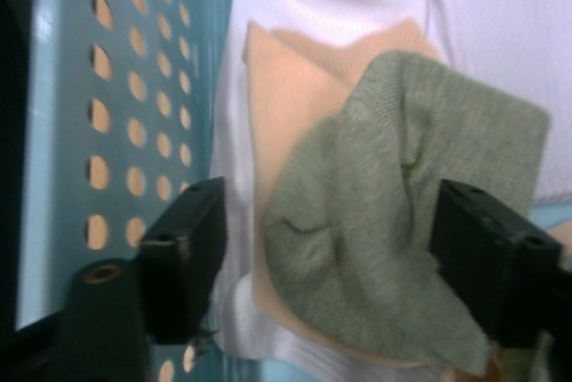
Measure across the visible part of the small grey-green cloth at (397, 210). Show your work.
Actual size ≈ 8.8 cm
Endpoints: (360, 347), (437, 64)
Size in the image = sqrt((437 - 360)^2 + (347 - 64)^2) = 293 px
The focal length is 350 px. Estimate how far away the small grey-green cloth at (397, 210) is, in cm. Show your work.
Depth = focal length * actual size / size in the image = 350 * 8.8 / 293 = 10.5 cm
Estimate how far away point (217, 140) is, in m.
0.144
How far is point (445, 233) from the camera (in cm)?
8.2
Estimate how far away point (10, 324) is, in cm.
19.1
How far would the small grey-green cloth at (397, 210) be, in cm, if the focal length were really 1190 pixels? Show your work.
Depth = focal length * actual size / size in the image = 1190 * 8.8 / 293 = 35.7 cm
